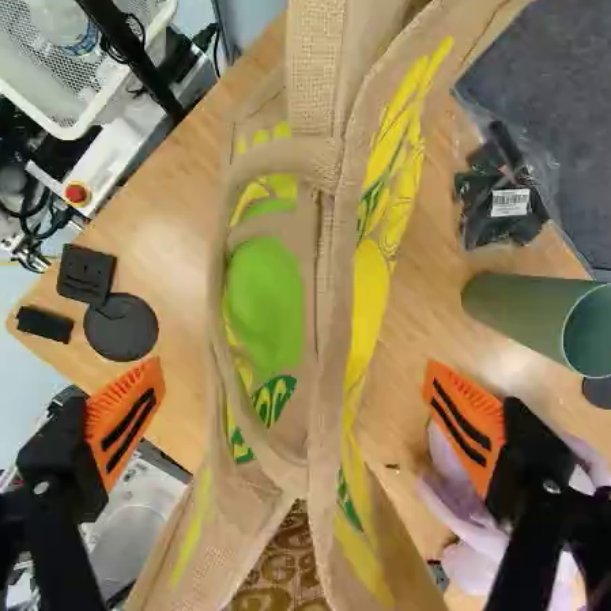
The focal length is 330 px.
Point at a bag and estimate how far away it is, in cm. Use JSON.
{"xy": [327, 151], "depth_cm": 13.1}
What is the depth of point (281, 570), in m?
0.269
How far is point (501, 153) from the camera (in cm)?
40.8
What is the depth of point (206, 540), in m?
0.170
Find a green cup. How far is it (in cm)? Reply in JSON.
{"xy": [584, 324], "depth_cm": 34.1}
